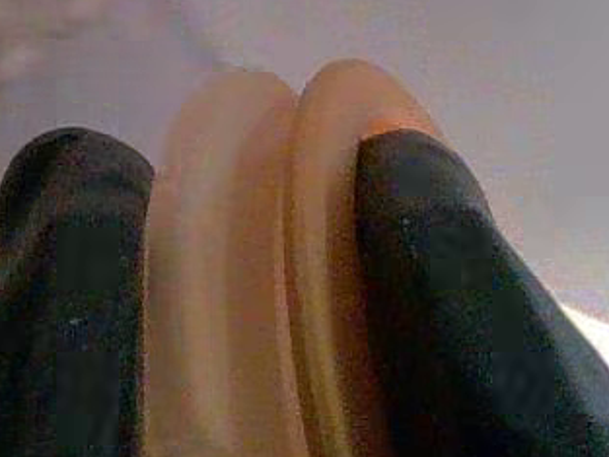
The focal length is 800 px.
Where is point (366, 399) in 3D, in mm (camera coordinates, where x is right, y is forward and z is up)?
(5, 67, -14)

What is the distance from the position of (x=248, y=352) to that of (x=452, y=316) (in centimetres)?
1.8

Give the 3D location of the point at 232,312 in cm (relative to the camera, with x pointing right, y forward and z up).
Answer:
(-0.7, 7.1, -0.7)

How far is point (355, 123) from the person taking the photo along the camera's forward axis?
0.083 metres

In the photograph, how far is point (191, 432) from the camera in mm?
66

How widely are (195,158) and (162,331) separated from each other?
0.026m

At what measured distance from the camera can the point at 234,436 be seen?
0.219 feet

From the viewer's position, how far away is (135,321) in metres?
0.063

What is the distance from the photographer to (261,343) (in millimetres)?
70

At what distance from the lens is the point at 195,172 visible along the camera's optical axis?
8.4 centimetres

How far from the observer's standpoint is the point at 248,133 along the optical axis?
0.298 ft

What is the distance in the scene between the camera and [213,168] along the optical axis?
85 mm

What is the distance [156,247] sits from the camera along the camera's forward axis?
2.88 inches

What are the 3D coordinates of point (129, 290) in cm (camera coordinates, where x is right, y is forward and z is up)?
(-1.4, 6.5, -0.5)
